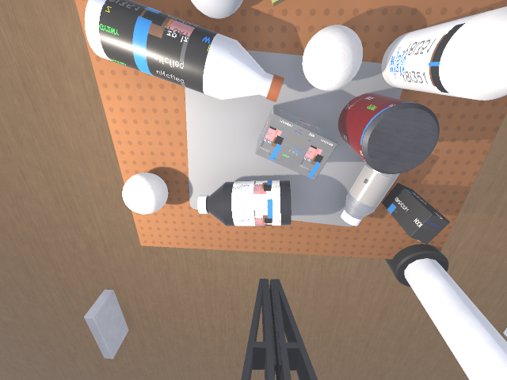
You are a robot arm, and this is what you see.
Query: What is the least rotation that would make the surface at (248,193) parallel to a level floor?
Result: 55 degrees.
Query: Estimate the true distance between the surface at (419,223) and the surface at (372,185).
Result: 7.4 cm.
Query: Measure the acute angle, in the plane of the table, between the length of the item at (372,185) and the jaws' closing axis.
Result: 74 degrees.
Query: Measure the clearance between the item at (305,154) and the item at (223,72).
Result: 0.8 cm.
